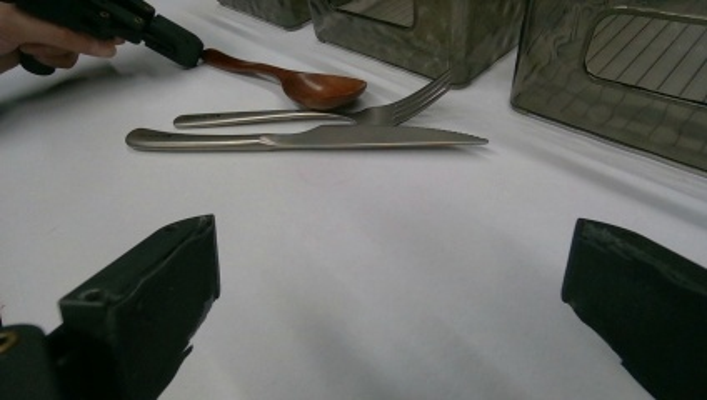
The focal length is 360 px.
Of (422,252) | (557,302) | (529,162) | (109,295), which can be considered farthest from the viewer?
(529,162)

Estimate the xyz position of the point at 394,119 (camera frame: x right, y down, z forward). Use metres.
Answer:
(0.024, -0.047, 0.213)

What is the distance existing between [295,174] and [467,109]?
107 mm

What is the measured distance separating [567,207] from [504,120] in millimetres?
65

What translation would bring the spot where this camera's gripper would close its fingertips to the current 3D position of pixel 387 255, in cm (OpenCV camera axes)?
(0.6, 1.7, 4.4)

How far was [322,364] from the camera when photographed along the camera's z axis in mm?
130

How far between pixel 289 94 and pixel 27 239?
0.17m

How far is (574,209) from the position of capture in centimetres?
15.5

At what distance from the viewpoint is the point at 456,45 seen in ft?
0.69

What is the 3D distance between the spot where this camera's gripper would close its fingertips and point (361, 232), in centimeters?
5.5

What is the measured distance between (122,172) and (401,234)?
184 millimetres

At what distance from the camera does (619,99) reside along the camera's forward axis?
16.2 cm

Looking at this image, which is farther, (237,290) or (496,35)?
(496,35)

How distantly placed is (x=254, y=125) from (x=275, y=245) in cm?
10.1

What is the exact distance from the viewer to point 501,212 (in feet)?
0.53

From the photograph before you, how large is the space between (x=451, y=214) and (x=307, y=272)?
6.9 centimetres

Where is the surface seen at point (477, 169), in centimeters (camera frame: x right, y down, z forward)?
(6.2, -1.5, 18.0)

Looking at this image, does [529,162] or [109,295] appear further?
[529,162]

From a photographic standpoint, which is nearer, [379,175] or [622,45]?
[379,175]

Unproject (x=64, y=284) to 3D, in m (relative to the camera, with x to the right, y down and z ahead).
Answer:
(-0.142, 0.042, 0.177)

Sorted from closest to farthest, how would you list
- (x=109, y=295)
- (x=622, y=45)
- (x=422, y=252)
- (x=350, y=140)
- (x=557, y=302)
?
(x=109, y=295)
(x=557, y=302)
(x=422, y=252)
(x=350, y=140)
(x=622, y=45)

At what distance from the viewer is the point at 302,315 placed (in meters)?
0.14

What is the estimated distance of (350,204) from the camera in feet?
0.59

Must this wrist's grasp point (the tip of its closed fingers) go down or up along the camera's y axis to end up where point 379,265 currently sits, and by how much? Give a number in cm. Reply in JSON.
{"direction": "down", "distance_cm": 2.1}

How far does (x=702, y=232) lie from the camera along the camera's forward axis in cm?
13.8

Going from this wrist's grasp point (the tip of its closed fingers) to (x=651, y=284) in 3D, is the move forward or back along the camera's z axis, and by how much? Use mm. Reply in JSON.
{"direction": "back", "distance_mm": 50}

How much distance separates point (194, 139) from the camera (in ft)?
0.76
